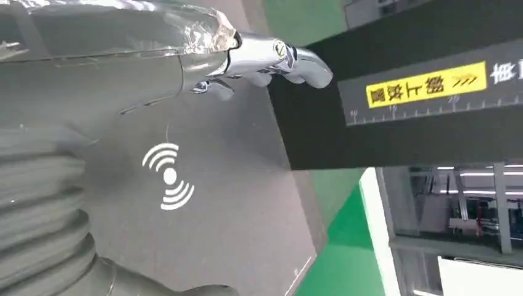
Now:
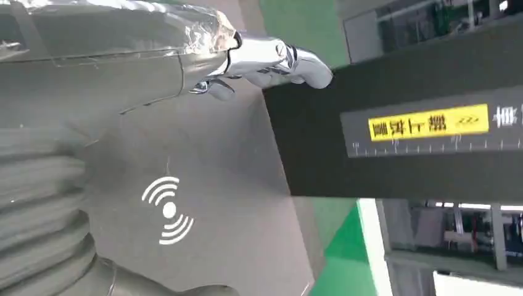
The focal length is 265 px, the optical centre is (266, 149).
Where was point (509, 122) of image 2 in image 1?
[507, 78]
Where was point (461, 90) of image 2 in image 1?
[459, 49]
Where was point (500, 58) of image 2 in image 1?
[498, 11]
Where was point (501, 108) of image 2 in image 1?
[498, 65]
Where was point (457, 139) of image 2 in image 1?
[455, 99]
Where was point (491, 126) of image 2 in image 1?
[489, 83]
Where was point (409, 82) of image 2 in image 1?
[406, 44]
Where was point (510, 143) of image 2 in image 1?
[508, 101]
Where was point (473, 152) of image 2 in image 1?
[471, 112]
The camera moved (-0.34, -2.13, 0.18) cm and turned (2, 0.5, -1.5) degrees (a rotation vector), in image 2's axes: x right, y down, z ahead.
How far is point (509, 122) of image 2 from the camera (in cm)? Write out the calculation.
In image 1: (507, 78)
Lens distortion: small
Corrected for the turn = (507, 78) rotated by (-2, -0.5, 1.5) degrees = (502, 95)
Disparity in y = 95 - 122 = -27 px
Pixels from centre = 95 - 149 = -54 px
Depth = (focal length · move down - pixels from centre · move ahead) / disparity = (265 · (-2.13) - (-54) · 0.18) / (-27) = (-564.45 - (-9.72)) / (-27) = -554.73 / (-27) = 20.5 cm
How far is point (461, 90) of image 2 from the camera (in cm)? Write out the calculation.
In image 1: (459, 49)
Lens distortion: small
Corrected for the turn = (459, 49) rotated by (-2, -0.5, 1.5) degrees = (456, 65)
Disparity in y = 65 - 90 = -25 px
Pixels from centre = 65 - 149 = -84 px
Depth = (focal length · move down - pixels from centre · move ahead) / disparity = (265 · (-2.13) - (-84) · 0.18) / (-25) = (-564.45 - (-15.12)) / (-25) = -549.33 / (-25) = 22.0 cm
